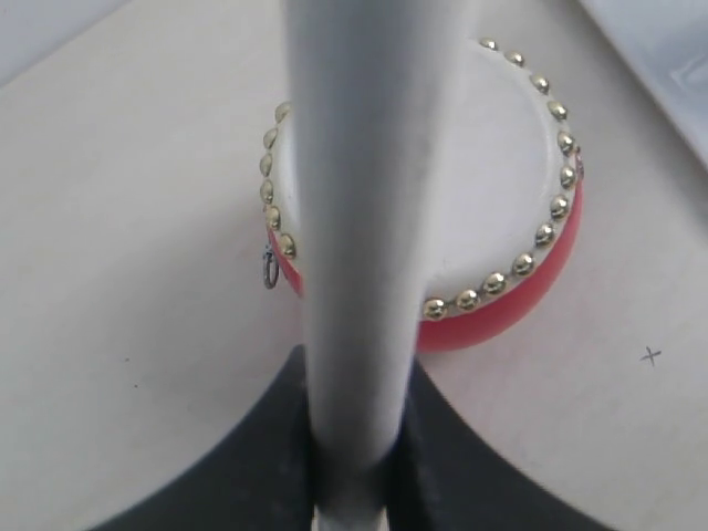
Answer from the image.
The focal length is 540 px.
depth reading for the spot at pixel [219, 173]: 34.5 centimeters
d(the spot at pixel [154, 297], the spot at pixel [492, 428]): 20.5 centimeters
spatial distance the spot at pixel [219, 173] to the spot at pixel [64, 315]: 12.7 centimeters
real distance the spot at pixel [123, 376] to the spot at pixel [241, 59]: 21.5 centimeters
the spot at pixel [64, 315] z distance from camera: 33.3 centimeters
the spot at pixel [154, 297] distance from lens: 32.7 centimeters
